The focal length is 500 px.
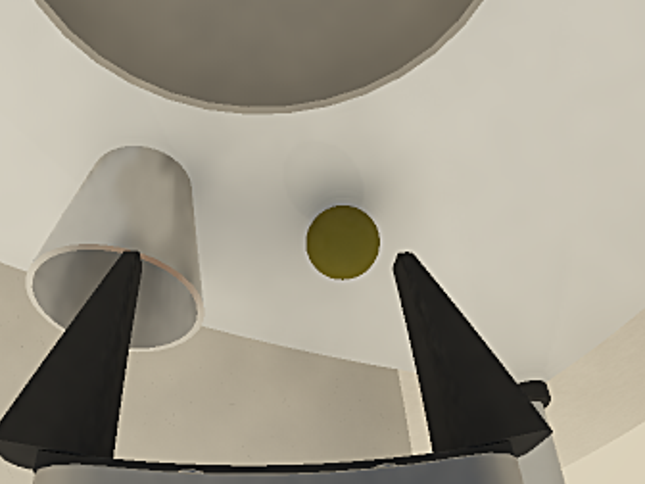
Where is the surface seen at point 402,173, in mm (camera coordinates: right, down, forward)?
(43, -36, 263)

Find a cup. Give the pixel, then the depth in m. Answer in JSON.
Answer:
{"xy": [121, 217], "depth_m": 0.184}

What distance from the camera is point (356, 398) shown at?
27.07 inches

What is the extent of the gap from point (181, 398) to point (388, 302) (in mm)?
316

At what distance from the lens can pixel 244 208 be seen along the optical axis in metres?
0.27

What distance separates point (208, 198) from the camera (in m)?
0.26

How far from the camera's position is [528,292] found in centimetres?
36.8

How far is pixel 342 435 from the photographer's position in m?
0.64

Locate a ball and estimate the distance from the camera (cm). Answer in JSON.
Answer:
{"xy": [342, 242], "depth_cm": 24.8}

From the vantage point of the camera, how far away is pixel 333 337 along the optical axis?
376mm

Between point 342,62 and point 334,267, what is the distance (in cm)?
11.3

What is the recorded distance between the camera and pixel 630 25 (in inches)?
8.23

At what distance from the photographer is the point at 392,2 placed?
6.48 inches

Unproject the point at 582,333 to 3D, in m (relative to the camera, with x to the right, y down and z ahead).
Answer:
(0.255, 0.095, 0.440)
